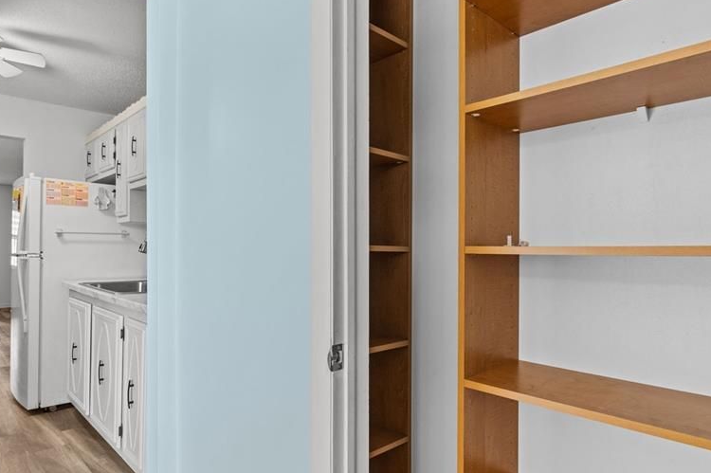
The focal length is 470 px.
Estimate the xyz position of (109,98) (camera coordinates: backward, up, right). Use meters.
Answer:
(-4.23, 1.21, -2.17)

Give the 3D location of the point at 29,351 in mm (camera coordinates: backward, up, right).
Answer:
(-3340, -831, -2350)

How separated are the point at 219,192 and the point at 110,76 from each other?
3.02 m

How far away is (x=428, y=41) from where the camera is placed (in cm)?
173

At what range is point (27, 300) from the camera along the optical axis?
3.43 m

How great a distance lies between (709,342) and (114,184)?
4268 millimetres

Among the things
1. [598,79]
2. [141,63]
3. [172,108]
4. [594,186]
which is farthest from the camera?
[141,63]

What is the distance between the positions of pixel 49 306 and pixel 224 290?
9.41ft

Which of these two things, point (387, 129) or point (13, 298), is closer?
point (387, 129)

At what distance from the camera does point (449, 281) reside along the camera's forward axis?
1639 millimetres

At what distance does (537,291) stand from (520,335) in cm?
14

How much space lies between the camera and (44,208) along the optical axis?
3477mm

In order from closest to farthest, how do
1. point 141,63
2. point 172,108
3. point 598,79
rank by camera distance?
point 598,79 → point 172,108 → point 141,63

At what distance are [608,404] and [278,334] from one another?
0.75 metres

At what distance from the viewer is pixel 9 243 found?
8.91 m

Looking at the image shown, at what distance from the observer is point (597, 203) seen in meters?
1.25

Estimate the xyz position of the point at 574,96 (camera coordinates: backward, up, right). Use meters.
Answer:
(-1.08, 0.31, 0.48)

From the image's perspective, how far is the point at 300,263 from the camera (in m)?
1.08

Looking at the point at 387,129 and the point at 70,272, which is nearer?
the point at 387,129

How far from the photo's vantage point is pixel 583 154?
127 cm

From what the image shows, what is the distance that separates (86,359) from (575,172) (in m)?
3.08

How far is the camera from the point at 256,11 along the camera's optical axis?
1266 millimetres

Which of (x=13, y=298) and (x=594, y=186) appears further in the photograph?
(x=13, y=298)
